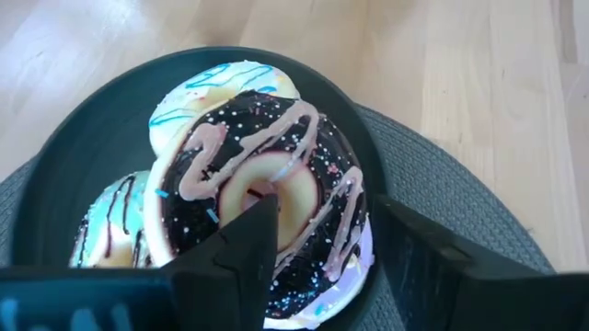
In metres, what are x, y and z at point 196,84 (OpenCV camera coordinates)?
(-0.054, -0.045, 0.166)

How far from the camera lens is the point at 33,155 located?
20.3cm

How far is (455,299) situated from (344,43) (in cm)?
21.0

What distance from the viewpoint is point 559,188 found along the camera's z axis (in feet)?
0.592

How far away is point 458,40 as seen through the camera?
230mm

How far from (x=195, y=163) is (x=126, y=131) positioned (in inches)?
4.53

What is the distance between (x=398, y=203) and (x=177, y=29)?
9.16 inches

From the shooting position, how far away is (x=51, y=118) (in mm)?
215

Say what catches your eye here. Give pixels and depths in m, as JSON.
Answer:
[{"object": "dark plate", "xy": [83, 138], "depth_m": 0.174}]

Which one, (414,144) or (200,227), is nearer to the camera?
(200,227)

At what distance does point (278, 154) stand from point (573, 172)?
0.641 feet

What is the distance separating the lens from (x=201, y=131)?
10.0cm

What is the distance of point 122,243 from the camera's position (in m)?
0.127

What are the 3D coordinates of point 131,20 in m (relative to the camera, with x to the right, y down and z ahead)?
(-0.138, -0.123, 0.253)

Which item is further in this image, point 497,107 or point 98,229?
point 497,107

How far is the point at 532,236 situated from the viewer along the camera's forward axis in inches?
6.66

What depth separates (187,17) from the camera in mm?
252

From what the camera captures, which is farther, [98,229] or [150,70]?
[150,70]
